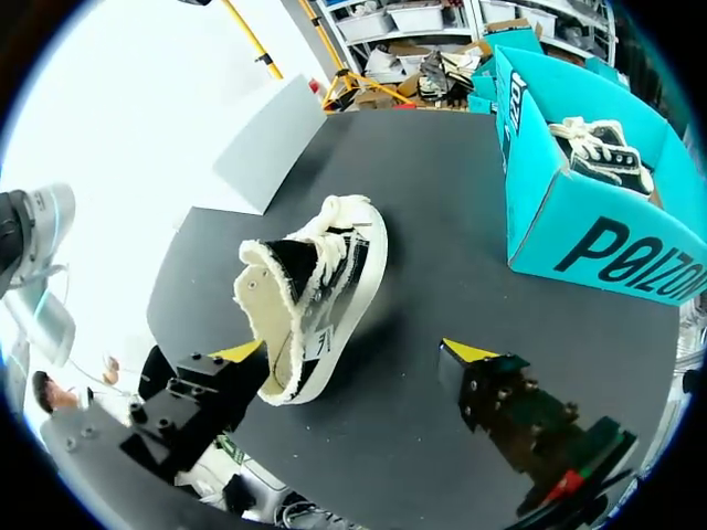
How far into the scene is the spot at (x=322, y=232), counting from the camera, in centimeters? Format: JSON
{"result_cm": 22.9}
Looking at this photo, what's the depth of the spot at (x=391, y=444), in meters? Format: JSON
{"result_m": 0.189}
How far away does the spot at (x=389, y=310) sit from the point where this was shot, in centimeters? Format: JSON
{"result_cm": 25.4}
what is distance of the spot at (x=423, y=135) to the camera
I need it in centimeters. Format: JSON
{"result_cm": 34.6}
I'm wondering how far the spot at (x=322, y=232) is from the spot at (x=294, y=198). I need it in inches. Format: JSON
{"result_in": 7.6}
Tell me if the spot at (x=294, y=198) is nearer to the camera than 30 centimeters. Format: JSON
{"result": false}
